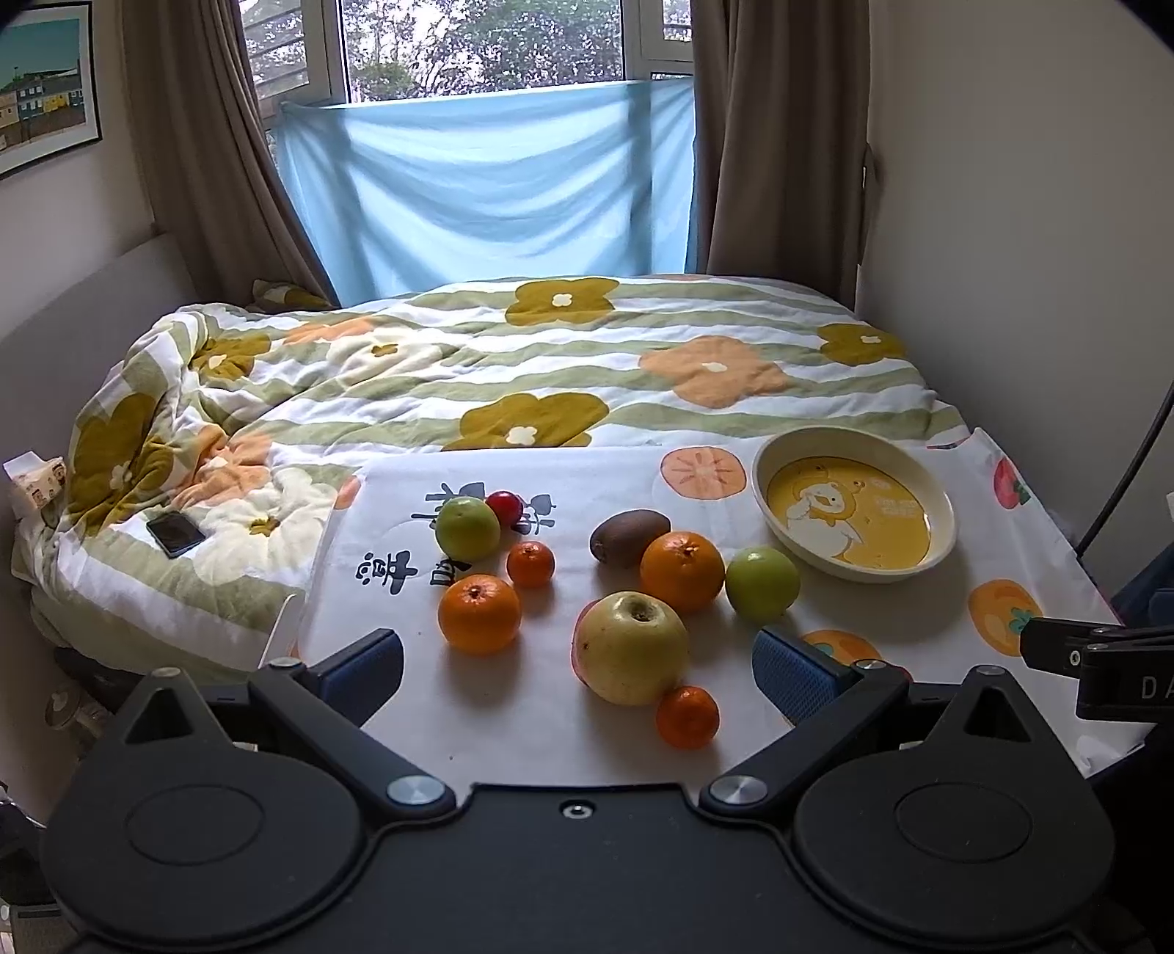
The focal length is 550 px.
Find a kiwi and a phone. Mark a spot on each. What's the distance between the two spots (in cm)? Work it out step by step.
Kiwi: pixel (625, 534), depth ≈ 41.3 cm
Phone: pixel (177, 534), depth ≈ 75.1 cm
Difference across the image ≈ 72.0 cm
Depth difference = 75.1 − 41.3 = 33.8 cm
Distance = √(difference across the image² + depth difference²) = √(72.0² + 33.8²) = 79.5 cm
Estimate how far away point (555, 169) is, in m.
1.437
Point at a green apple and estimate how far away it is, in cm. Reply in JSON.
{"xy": [760, 577], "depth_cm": 36.6}
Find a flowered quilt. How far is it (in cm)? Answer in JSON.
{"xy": [234, 419], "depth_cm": 98.6}
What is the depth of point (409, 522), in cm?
48.2
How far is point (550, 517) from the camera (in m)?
0.480
